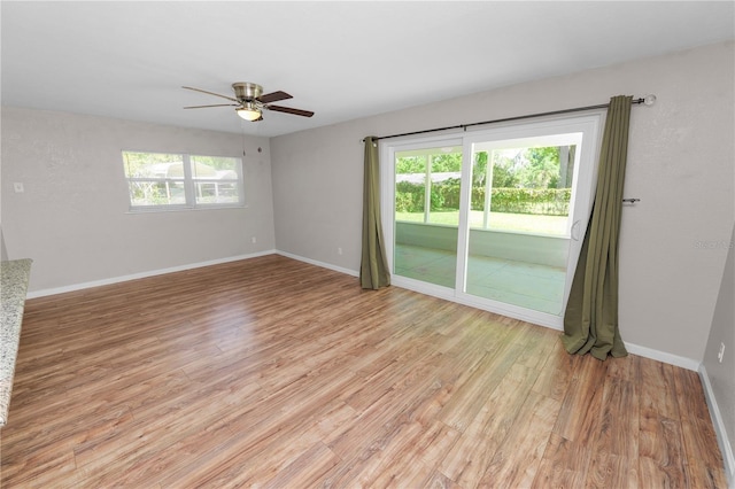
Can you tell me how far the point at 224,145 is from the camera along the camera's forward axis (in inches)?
217

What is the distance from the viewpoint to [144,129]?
4609 mm

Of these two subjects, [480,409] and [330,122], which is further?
[330,122]

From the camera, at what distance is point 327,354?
8.73 ft

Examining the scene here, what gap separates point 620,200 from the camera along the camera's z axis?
8.14ft

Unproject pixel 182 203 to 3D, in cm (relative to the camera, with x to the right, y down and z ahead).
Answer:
(-323, -71, 525)

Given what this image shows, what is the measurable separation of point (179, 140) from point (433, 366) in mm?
5188

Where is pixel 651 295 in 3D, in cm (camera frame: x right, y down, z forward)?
(235, 42, 249)

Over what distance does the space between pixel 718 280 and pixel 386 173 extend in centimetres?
334

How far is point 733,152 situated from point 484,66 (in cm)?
183

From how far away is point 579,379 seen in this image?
7.51 feet

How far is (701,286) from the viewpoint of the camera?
2.29m

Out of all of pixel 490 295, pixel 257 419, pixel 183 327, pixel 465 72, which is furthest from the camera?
pixel 490 295

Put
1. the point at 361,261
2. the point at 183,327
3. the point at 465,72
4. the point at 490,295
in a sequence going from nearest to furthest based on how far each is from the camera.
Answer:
the point at 465,72
the point at 183,327
the point at 490,295
the point at 361,261

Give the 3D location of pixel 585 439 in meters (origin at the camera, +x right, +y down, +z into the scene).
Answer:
(1.26, 1.13, 1.75)

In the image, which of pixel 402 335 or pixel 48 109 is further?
pixel 48 109

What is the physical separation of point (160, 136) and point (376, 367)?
4.90 metres

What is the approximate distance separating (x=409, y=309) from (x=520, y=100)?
250 centimetres

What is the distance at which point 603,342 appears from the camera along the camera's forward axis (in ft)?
8.54

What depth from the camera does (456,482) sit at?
150 cm

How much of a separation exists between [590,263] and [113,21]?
3.87 m

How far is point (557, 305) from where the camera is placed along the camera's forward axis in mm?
3508

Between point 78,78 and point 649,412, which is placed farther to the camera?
point 78,78
